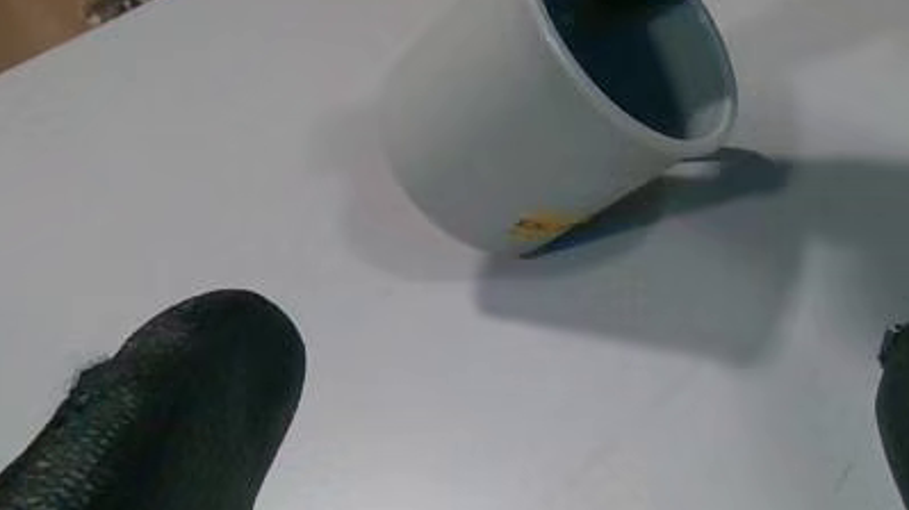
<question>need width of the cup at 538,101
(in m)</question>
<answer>0.096 metres.</answer>
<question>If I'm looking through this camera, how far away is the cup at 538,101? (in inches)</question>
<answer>9.4 inches.</answer>
